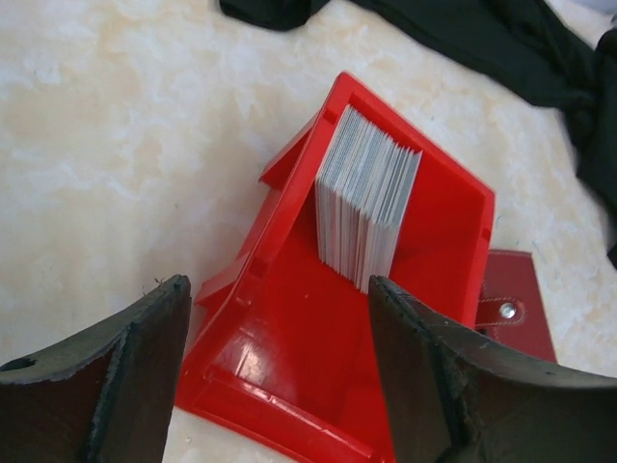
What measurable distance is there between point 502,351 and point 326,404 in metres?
0.180

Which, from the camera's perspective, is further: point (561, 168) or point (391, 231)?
point (561, 168)

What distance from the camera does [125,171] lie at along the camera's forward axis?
0.227 metres

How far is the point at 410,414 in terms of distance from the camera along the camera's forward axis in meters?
0.106

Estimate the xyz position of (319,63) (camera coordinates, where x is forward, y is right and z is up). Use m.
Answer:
(0.331, 0.008, 0.133)

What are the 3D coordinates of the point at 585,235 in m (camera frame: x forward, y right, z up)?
(0.450, 0.286, -0.005)

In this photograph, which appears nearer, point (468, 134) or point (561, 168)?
point (468, 134)

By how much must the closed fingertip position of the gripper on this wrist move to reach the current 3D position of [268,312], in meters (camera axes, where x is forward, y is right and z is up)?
(0.095, -0.013, -0.028)

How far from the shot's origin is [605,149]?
0.464 meters

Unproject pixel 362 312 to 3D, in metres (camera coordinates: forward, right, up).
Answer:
(0.276, 0.034, -0.053)

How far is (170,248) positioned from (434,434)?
0.176 meters

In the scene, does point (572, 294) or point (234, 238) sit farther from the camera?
point (572, 294)

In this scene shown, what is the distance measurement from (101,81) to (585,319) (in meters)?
0.448

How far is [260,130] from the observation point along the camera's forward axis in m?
0.282

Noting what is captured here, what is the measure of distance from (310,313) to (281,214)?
0.100 metres

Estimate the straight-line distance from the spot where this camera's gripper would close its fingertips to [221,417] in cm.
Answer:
7.4

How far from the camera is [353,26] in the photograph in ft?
1.201

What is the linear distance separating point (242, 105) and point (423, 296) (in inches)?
6.67

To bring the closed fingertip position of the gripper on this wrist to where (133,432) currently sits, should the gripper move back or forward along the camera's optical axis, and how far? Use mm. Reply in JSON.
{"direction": "back", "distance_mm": 58}

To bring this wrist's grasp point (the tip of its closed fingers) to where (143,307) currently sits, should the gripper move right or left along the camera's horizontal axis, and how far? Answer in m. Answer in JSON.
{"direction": "left", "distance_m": 0.032}

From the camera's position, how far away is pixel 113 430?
7.9 centimetres

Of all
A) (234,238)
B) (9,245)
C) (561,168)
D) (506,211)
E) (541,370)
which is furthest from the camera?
(561,168)

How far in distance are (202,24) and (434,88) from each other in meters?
0.221

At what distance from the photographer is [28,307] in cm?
18.5

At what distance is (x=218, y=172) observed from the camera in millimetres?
256

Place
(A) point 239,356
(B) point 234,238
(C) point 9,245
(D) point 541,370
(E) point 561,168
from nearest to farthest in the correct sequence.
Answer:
1. (D) point 541,370
2. (C) point 9,245
3. (A) point 239,356
4. (B) point 234,238
5. (E) point 561,168

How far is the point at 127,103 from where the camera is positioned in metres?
0.239
